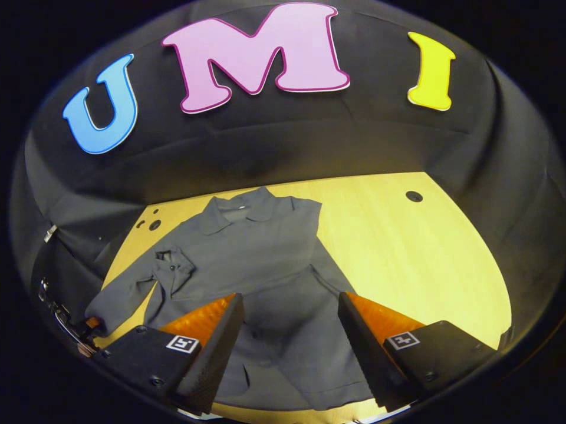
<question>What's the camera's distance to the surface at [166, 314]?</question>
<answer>Looks like 30.1 cm.</answer>
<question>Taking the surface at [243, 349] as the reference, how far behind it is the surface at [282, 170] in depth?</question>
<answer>Just about 30.9 cm.</answer>
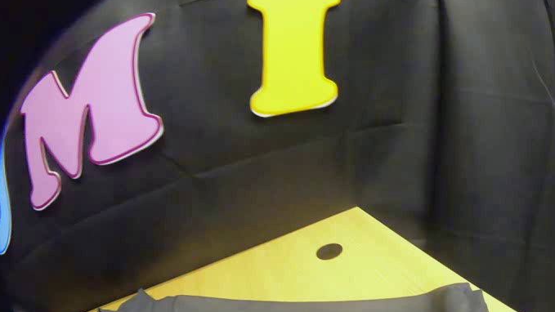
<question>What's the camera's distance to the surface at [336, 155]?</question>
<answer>Looks like 57.4 cm.</answer>
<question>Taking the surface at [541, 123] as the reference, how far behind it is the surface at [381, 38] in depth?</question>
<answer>Just about 18.6 cm.</answer>
